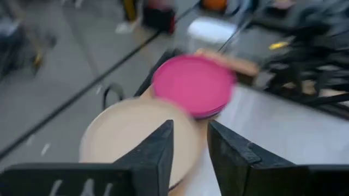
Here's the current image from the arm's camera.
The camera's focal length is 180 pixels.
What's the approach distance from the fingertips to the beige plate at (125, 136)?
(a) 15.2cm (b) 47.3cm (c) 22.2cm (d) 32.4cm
(c) 22.2cm

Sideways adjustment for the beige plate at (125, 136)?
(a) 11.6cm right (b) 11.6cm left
(b) 11.6cm left

